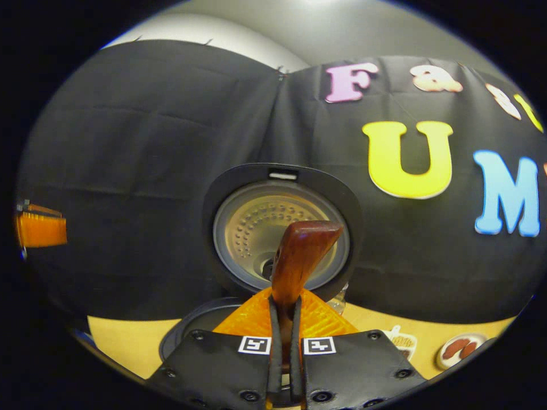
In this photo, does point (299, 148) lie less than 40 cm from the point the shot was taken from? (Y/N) N.
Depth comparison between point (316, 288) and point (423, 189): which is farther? point (423, 189)
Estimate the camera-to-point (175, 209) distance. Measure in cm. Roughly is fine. 68
